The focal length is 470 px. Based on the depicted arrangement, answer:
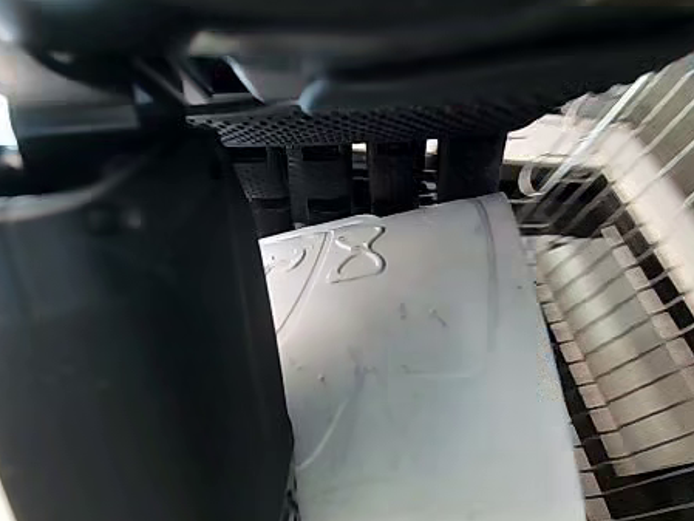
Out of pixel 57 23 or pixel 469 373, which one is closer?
pixel 57 23

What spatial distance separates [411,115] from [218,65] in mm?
34

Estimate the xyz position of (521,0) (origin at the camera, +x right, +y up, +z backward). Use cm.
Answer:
(1.6, 2.4, -4.4)

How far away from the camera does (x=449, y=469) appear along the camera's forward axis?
76mm

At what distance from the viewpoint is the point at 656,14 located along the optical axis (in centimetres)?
4.7

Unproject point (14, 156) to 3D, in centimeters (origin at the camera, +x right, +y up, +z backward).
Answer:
(-3.2, 1.0, -4.6)

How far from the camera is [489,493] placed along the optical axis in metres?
0.074

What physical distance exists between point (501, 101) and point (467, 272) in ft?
0.117

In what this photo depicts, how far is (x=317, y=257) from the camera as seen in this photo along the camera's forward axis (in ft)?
0.329

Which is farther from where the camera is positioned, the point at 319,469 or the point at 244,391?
the point at 319,469

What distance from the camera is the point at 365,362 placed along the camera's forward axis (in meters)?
0.085

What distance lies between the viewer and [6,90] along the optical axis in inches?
1.79

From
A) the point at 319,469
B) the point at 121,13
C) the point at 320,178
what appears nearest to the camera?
the point at 121,13

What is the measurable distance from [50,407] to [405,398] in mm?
55

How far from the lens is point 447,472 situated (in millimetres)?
76

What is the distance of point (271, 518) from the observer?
62 millimetres

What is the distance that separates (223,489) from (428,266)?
56 mm

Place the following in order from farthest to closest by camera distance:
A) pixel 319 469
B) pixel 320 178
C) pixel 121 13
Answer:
pixel 320 178 → pixel 319 469 → pixel 121 13

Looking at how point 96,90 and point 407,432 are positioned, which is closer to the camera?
point 96,90

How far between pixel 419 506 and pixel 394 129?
6.3 centimetres

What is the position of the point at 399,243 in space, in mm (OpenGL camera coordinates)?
(11, 3, -97)

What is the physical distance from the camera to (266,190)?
11.6cm
